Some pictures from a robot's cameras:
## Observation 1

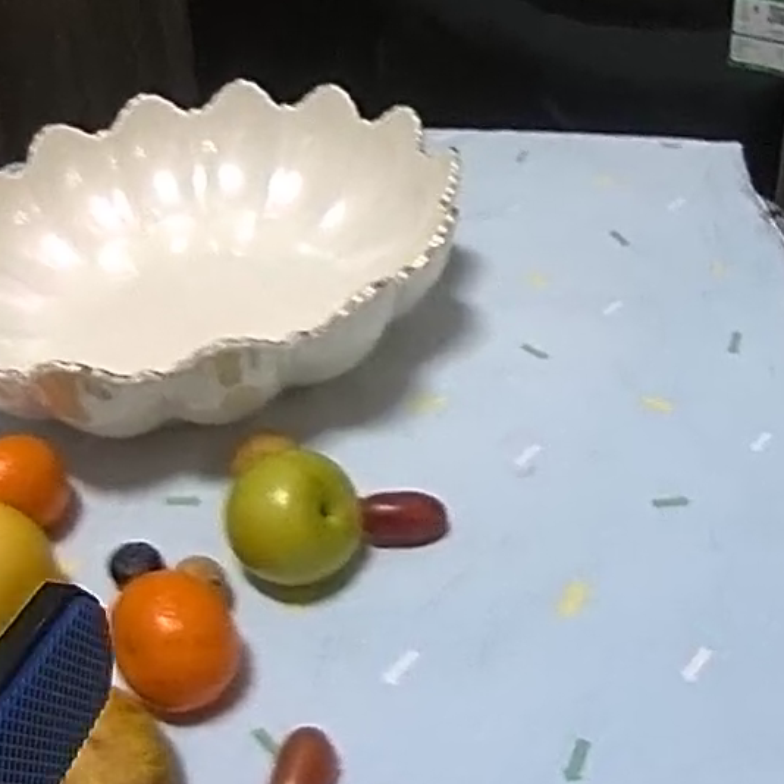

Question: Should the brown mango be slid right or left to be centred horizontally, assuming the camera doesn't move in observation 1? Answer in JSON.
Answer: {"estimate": "right"}

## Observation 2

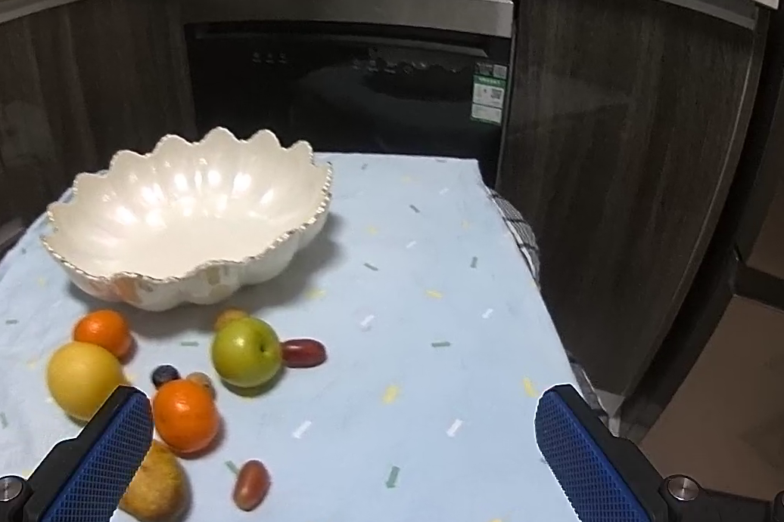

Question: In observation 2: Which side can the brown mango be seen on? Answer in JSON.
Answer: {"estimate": "left"}

